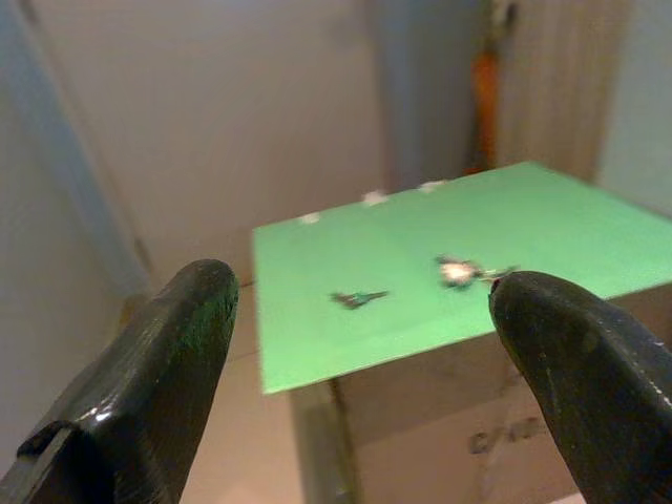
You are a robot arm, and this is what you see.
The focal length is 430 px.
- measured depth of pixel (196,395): 7.7 centimetres
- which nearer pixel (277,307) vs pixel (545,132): Pixel (277,307)
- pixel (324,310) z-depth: 54.8 centimetres
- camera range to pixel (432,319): 49.8 centimetres
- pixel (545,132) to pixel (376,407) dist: 76.2 centimetres
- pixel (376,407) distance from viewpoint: 53.0 centimetres
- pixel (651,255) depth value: 54.2 centimetres
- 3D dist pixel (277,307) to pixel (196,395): 50.0 centimetres
